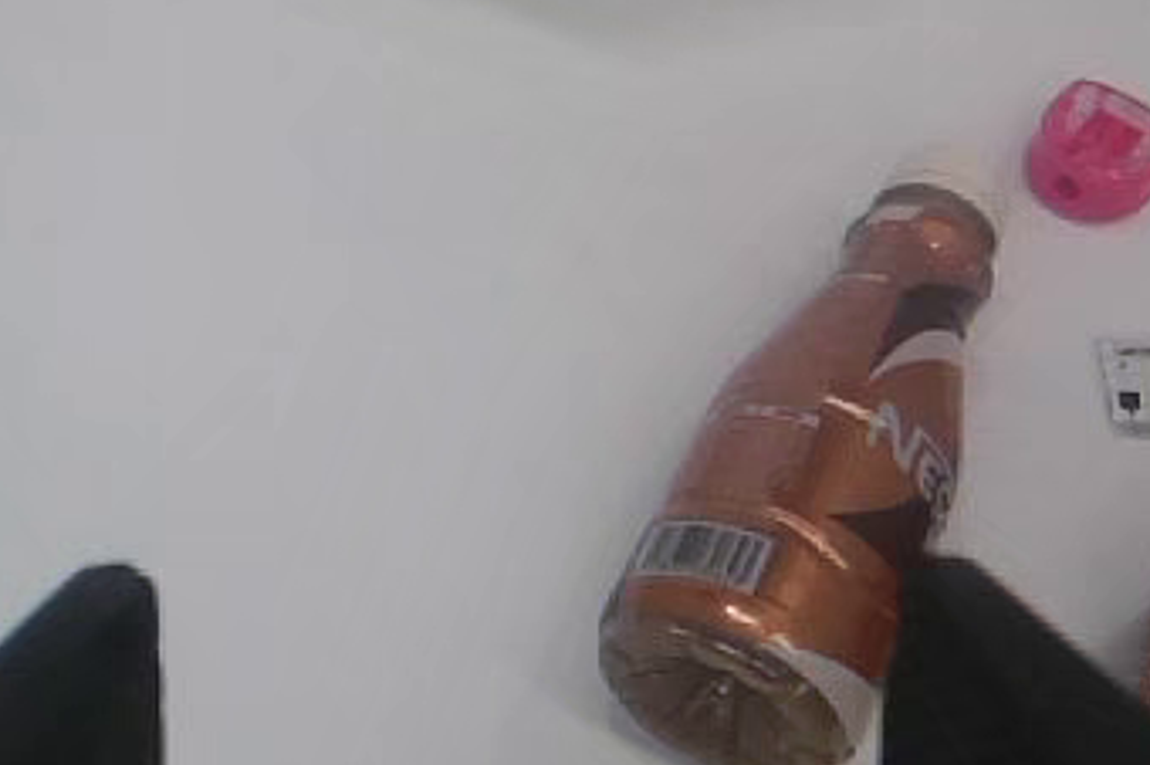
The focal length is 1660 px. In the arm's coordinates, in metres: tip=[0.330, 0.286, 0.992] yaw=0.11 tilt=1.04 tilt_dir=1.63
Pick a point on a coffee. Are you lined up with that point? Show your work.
Coffee: at (816, 499)
Where the gripper would land if lowered straight down: below the picture
Error right in the picture ≈ 0.079 m
Error up in the picture ≈ 0.121 m
Picture right, in the arm's axes = (cos(yaw), sin(yaw)) = (cos(0.11), sin(0.11)) = (0.994, 0.110)
Picture up, in the arm's axes = (-sin(yaw), cos(yaw)) = (-0.110, 0.994)
Move = error right * picture right + error up * picture up = 0.079 * (0.994, 0.110) + 0.121 * (-0.110, 0.994) = (0.065, 0.129) m
Goal = tip + move = (0.330, 0.286) + (0.065, 0.129) = (0.395, 0.415) m
Length of the move = sqrt(0.065^2 + 0.129^2) = 0.144 m
Lined up (within 0.02 m)? 0.144 >= 0.02, so no
